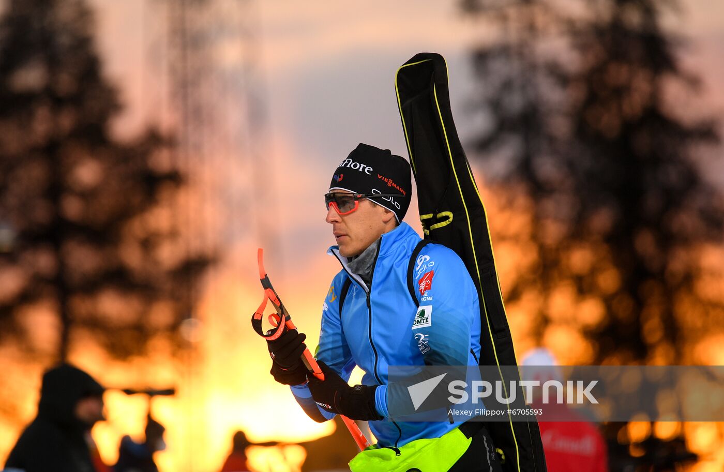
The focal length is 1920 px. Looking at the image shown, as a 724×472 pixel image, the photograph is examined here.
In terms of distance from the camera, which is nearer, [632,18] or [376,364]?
[376,364]

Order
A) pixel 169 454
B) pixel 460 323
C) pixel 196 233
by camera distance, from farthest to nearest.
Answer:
pixel 196 233 → pixel 169 454 → pixel 460 323

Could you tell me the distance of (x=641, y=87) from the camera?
42.8 meters

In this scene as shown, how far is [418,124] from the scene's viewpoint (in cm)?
762

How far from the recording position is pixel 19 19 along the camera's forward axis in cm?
4175

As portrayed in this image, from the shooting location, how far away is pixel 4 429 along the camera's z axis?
41.5m

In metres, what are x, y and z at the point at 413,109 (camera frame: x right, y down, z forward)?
(0.21, -0.51, 7.68)

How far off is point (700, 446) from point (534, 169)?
27.3 feet

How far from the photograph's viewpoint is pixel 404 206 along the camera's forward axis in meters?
7.24

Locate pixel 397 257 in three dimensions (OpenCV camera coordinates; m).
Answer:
(0.12, 0.07, 6.77)

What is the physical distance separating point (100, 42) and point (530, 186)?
10149 millimetres

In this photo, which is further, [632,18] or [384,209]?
[632,18]

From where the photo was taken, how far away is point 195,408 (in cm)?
3584

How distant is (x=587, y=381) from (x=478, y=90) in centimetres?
2736

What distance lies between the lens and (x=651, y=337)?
139ft

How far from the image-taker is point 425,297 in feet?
21.1

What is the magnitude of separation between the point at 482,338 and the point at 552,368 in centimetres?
489

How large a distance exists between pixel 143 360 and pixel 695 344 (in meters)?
11.9

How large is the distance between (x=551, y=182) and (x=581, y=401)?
3112cm

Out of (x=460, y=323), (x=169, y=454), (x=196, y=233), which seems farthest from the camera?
(x=196, y=233)

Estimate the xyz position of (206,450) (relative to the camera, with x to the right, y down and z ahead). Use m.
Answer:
(-2.80, 3.84, 34.44)

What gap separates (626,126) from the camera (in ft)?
140

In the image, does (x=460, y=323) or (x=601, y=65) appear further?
(x=601, y=65)
